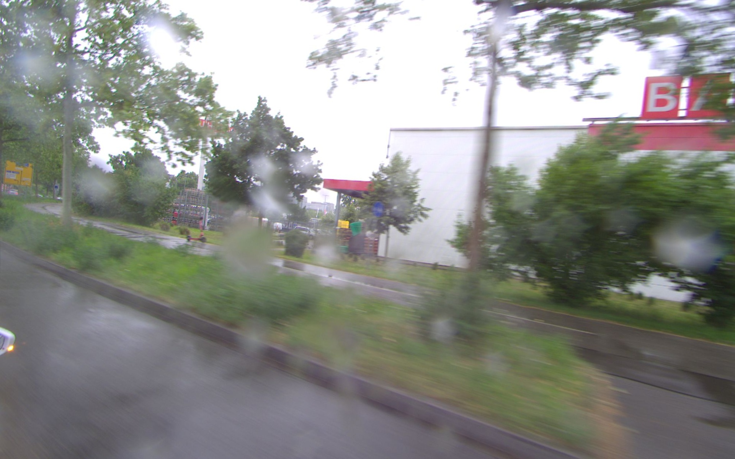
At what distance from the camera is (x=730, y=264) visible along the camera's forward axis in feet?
29.9

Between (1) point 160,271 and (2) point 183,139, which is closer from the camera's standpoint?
(1) point 160,271

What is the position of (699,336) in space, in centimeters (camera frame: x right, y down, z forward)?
(763, 214, 872)

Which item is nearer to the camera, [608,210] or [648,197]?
[648,197]

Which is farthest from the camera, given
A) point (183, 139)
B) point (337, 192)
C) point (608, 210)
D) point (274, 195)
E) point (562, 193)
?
point (337, 192)

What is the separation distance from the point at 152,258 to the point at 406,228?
47.5ft

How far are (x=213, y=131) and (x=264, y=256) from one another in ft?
17.3

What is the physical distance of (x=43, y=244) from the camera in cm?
909

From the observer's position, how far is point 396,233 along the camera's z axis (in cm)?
2618

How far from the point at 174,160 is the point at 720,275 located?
55.1 feet

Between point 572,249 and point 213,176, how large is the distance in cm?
2471

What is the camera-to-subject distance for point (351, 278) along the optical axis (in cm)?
1219

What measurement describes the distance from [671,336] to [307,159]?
2394cm

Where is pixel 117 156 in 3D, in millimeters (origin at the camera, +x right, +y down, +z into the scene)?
(-32153, -10241, 48240)

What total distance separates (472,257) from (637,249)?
23.4ft

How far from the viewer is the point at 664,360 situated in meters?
6.46

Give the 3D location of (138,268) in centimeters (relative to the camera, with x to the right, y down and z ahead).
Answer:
(-495, 60, 811)

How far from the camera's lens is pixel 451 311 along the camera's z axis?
5318 mm

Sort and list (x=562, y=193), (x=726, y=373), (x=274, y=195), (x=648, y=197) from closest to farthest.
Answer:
(x=726, y=373) → (x=648, y=197) → (x=562, y=193) → (x=274, y=195)

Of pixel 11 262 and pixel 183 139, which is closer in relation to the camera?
pixel 11 262

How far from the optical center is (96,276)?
740 centimetres

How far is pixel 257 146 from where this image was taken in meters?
27.5

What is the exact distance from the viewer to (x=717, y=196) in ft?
26.5
